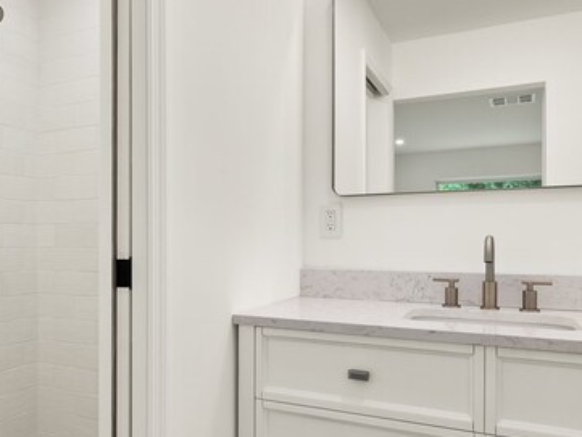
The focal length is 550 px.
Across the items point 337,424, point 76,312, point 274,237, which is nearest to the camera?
point 337,424

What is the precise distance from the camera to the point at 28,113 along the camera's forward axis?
7.91 ft

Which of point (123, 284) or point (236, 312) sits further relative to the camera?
point (236, 312)

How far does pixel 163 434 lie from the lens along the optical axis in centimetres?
115

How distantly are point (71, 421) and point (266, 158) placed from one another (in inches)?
60.0

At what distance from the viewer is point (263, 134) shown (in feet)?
5.71

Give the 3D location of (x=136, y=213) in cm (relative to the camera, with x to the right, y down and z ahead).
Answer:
(-34, -1, 115)

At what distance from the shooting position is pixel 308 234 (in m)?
2.10

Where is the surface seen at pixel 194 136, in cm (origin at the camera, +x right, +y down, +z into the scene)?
(-24, -20, 130)

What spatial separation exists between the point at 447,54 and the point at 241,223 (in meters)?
0.97

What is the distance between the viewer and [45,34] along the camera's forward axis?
245cm

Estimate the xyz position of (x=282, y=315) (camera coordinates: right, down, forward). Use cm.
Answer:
(-3, 26, 149)

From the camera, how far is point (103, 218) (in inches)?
45.3

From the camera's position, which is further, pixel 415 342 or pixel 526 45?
pixel 526 45

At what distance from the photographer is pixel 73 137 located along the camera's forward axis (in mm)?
2358

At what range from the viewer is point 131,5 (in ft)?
3.84

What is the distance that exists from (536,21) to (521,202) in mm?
571

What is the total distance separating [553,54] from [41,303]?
2226 mm

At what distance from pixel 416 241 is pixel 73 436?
1699mm

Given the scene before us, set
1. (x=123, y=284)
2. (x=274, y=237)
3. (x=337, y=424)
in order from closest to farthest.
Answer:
(x=123, y=284) < (x=337, y=424) < (x=274, y=237)

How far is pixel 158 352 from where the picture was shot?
1.14 metres

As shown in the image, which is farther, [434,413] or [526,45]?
[526,45]

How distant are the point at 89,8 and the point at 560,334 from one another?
2193 millimetres
